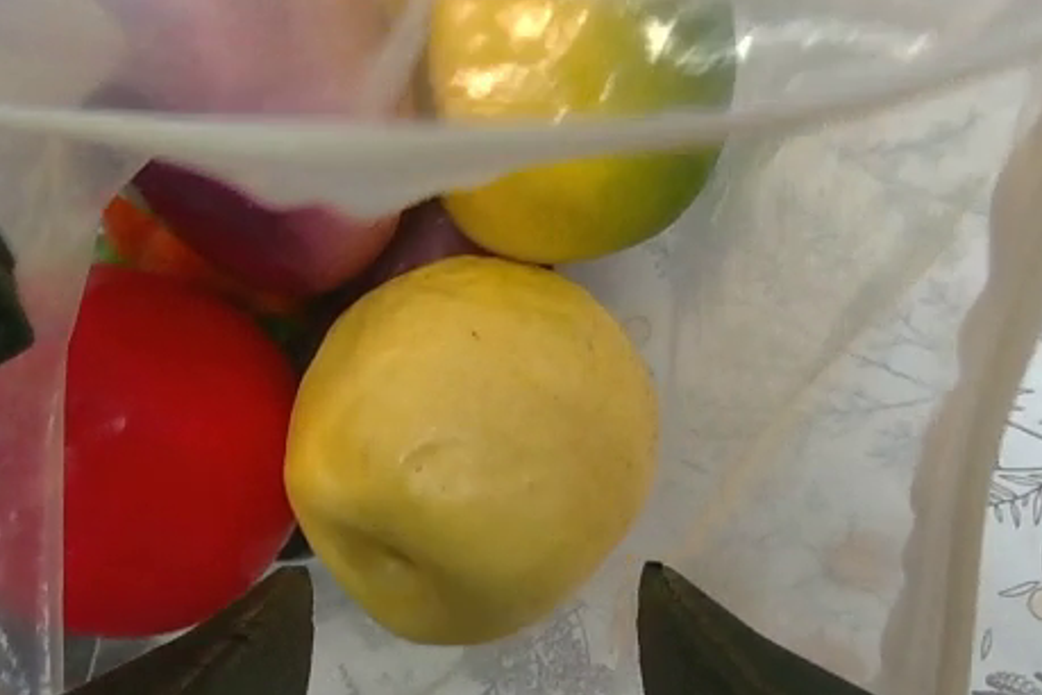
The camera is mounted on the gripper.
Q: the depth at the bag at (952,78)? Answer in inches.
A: I'd estimate 8.8 inches.
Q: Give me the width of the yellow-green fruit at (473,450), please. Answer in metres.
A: Maybe 0.073 metres.
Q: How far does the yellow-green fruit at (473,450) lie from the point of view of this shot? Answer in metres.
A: The yellow-green fruit at (473,450) sits about 0.153 metres away.
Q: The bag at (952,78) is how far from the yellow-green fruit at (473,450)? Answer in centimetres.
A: 16.9 centimetres
